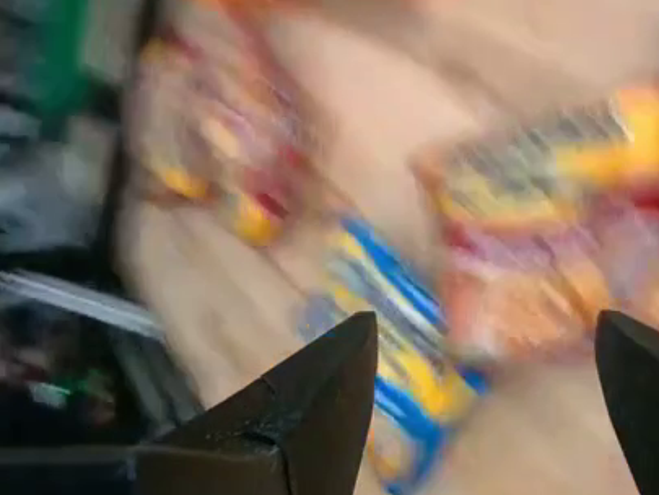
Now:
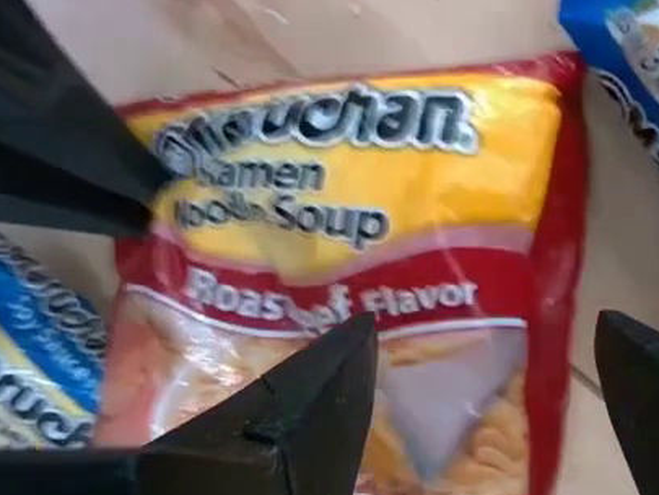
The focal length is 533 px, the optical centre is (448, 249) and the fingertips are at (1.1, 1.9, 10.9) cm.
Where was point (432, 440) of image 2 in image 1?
[625, 280]
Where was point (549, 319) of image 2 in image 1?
out of view
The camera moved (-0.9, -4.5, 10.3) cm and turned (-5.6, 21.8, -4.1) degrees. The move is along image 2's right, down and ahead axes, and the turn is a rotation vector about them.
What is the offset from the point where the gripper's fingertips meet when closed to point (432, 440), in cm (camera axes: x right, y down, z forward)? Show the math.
Match in image 1: (625, 280)
Lens distortion: small
Corrected for the turn = (625, 280) rotated by (5.6, -21.8, 4.1) degrees = (415, 232)
Disparity in y = 232 - 440 = -208 px
Pixels from centre = 232 - 249 = -17 px
Depth = (focal length · move down - pixels from centre · move ahead) / disparity = (533 · (-4.5) - (-17) · 10.3) / (-208) = (-2398.5 - (-175.1)) / (-208) = -2223.4 / (-208) = 10.7 cm
Right of the camera = (x - centre x) · depth / focal length = (432 - 448) · 10.7 / 533 = -0.3 cm
Down from the camera = (y - centre y) · depth / focal length = (440 - 249) · 10.7 / 533 = 3.8 cm
Offset = (right, down, depth) - fingertips = (-0.3, 3.8, 10.7) - (1.1, 1.9, 10.9) = (-1.4, 1.9, -0.2) cm
If I closed now, would that point be between the fingertips? maybe
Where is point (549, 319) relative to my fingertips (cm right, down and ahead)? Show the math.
Match in image 1: out of view, so can't triangulate
Estimated depth ≈ 12.3 cm
Right of the camera = (x - centre x) · depth / focal length = (549 - 448) · 12.3 / 533 = 2.3 cm
Down from the camera = (y - centre y) · depth / focal length = (319 - 249) · 12.3 / 533 = 1.6 cm
Offset = (right, down, depth) - fingertips = (2.3, 1.6, 12.3) - (1.1, 1.9, 10.9) = (1.2, -0.3, 1.4) cm
If I closed now, would that point be between the fingertips? maybe
